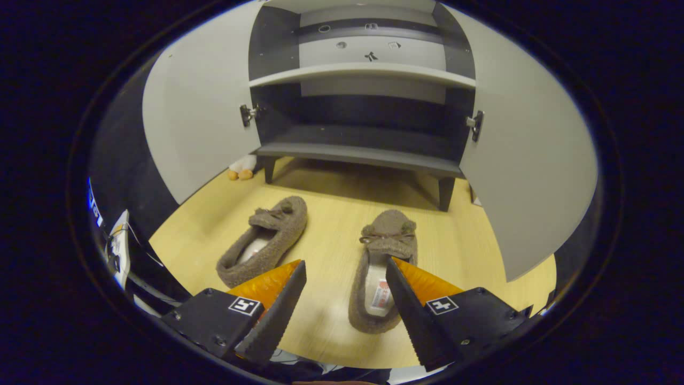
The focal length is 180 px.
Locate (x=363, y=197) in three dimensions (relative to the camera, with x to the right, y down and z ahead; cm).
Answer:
(4.6, 0.2, 40.3)

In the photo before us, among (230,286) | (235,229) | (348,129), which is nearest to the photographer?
(230,286)

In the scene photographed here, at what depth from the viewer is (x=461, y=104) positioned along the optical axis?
0.839 ft

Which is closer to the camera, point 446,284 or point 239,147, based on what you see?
point 446,284

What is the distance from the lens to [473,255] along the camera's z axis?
252 mm

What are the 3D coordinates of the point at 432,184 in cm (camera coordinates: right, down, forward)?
(25.1, -3.8, 43.7)

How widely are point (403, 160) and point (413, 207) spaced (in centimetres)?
13.6

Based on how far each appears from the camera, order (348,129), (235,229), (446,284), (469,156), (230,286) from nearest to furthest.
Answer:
(446,284), (230,286), (469,156), (235,229), (348,129)

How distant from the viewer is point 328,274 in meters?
0.25

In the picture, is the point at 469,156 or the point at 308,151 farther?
the point at 308,151

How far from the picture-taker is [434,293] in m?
0.08

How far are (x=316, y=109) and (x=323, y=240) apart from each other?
0.49 metres

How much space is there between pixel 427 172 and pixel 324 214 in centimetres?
23.2

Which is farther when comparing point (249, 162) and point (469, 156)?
point (249, 162)

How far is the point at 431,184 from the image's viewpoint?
1.440 ft

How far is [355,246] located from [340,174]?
26.4 centimetres

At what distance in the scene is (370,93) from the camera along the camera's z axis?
0.45m

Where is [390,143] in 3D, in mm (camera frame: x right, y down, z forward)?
(110, -139, 369)

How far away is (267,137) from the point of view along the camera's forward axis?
1.338ft

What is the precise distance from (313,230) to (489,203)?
31.3 cm

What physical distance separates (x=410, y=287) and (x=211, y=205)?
527 mm

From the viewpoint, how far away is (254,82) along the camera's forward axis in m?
0.27

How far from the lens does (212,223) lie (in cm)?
34.3
